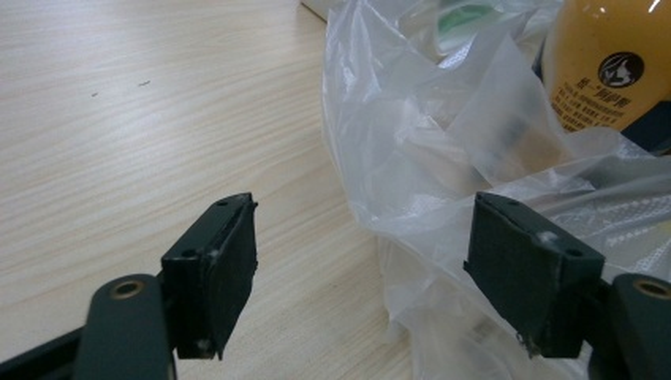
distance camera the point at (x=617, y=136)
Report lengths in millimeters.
108 mm

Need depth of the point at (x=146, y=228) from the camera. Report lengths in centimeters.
17.8 cm

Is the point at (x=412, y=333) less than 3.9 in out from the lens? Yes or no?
no

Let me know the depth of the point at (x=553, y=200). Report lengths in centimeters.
9.8 cm

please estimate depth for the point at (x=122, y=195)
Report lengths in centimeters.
18.9 cm

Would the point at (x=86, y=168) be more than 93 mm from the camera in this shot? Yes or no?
yes

